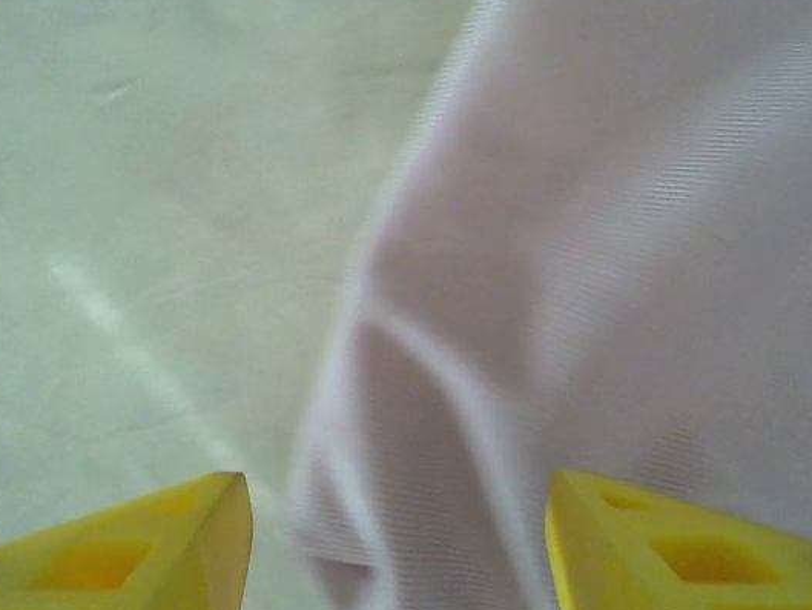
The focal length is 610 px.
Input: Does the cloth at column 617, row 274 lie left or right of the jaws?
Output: right
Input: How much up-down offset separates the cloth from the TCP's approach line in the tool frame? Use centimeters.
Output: up 0.2 centimeters
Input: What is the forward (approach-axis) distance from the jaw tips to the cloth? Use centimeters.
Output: approx. 7.7 centimeters
